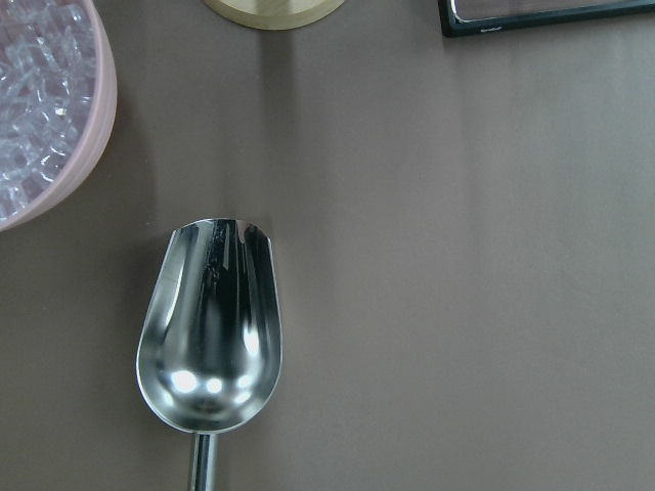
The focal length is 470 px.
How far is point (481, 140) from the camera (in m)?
0.373
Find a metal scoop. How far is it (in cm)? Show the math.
Pixel: (210, 347)
Opposite edges: (141, 336), (279, 371)
Size in the image = √((279 − 141)² + (371 − 336)²) = 142 px
Physical size ≈ 9.8 cm
Distance = focal length × physical size ÷ size in the image = 470 × 9.8 ÷ 142 = 32.4 cm
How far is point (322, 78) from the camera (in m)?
0.367
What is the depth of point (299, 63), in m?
0.365
